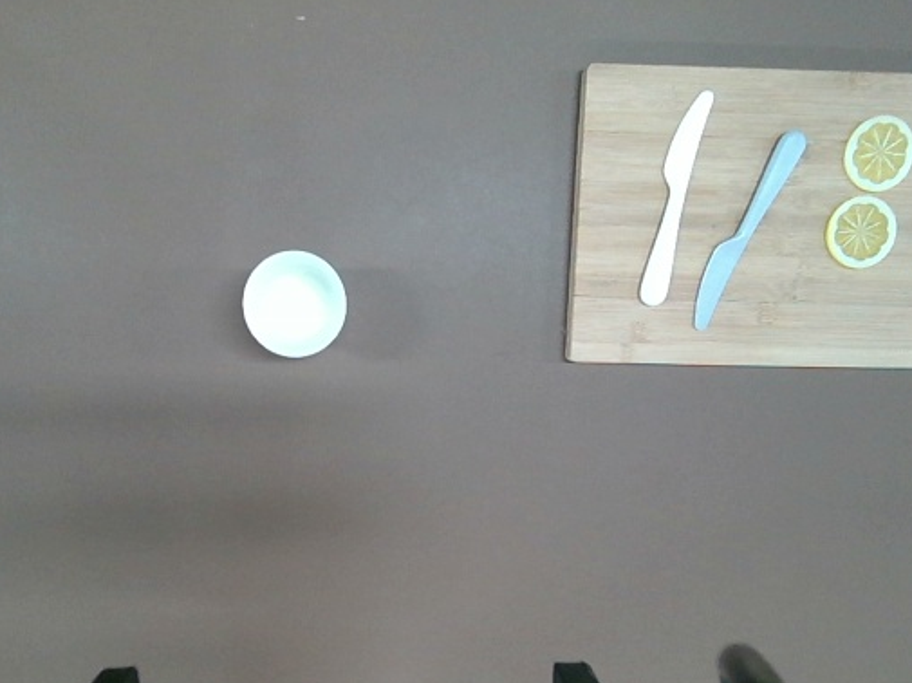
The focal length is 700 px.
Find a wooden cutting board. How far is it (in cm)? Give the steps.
Pixel: (795, 309)
Edges: (763, 363), (772, 71)
Span in the image = sqrt((772 - 763)^2 + (363 - 71)^2) = 292 px
True span ≈ 23.6 cm
Distance = focal length * true span / span in the image = 700 * 23.6 / 292 = 56.6 cm
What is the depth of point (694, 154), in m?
0.562
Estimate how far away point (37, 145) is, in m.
0.561
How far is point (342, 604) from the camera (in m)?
0.636
